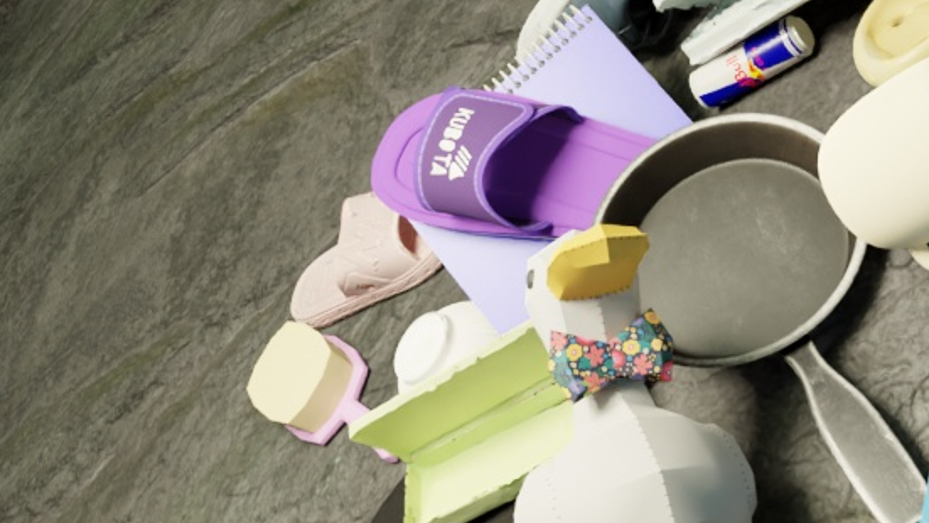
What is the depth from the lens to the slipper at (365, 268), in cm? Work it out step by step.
Opposite edges: (291, 316), (413, 225)
Real size parallel to the image plane: about 13.5 cm
Apparent size = sqrt((413 - 291)^2 + (316 - 225)^2) = 152 px
Focal length: about 1550 px
Distance = focal length * real size / apparent size = 1550 * 13.5 / 152 = 137.7 cm
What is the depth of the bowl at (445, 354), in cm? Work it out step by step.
Opposite edges: (397, 396), (499, 334)
Real size parallel to the image plane: about 9.2 cm
Apparent size = sqrt((499 - 397)^2 + (396 - 334)^2) = 119 px
Distance = focal length * real size / apparent size = 1550 * 9.2 / 119 = 119.8 cm
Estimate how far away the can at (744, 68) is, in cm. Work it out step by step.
Opposite edges: (694, 96), (810, 30)
Real size parallel to the image plane: about 9.9 cm
Apparent size = sqrt((810 - 694)^2 + (96 - 30)^2) = 133 px
Distance = focal length * real size / apparent size = 1550 * 9.9 / 133 = 115.4 cm
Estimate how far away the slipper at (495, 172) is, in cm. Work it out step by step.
Opposite edges: (377, 145), (612, 183)
Real size parallel to the image plane: about 16.9 cm
Apparent size = sqrt((612 - 377)^2 + (183 - 145)^2) = 238 px
Distance = focal length * real size / apparent size = 1550 * 16.9 / 238 = 110.1 cm
